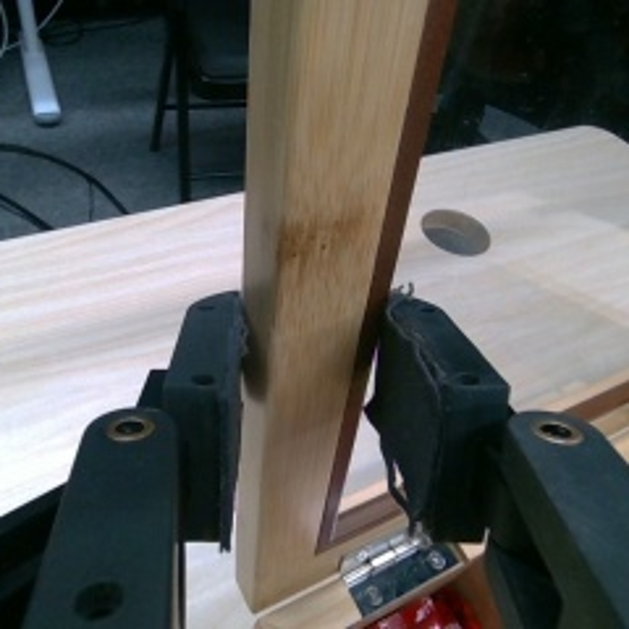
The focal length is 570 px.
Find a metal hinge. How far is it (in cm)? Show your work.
Location: (402, 559)
Edges: (387, 541), (411, 588)
Size in pixels = sqrt((411 - 387)^2 + (588 - 541)^2) = 53 px
Real size: about 1.5 cm
Depth = focal length * real size / size in pixels = 570 * 1.5 / 53 = 16.1 cm
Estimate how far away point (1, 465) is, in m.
0.249
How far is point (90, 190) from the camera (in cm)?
136.4
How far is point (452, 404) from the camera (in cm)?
7.5
